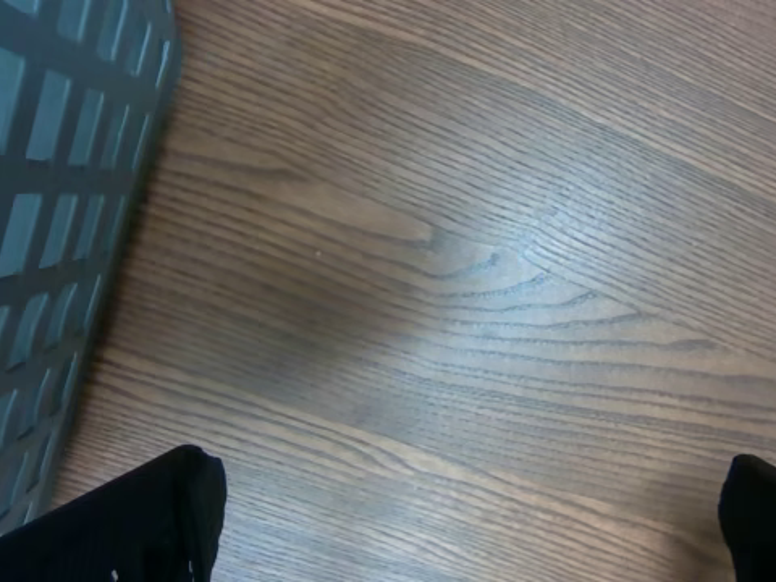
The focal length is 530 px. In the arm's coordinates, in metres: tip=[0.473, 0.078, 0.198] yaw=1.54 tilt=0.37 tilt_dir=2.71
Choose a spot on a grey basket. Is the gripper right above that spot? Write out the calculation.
Grey basket: at (62, 63)
Where the gripper would land: (411, 311)
Offset right in the picture: about -0.105 m
Offset up in the picture: about 0.091 m
Picture right, in the arm's axes = (cos(yaw), sin(yaw)) = (cos(1.54), sin(1.54)) = (0.031, 1.000)
Picture up, in the arm's axes = (-sin(yaw), cos(yaw)) = (-1.000, 0.031)
Move = offset right * picture right + offset up * picture up = -0.105 * (0.031, 1.000) + 0.091 * (-1.000, 0.031) = (-0.094, -0.102) m
Target = tip + move = (0.473, 0.078) + (-0.094, -0.102) = (0.379, -0.024) m
Length of the move = sqrt((-0.094)^2 + (-0.102)^2) = 0.139 m
Lined up (within 0.02 m)? 0.139 >= 0.02, so no
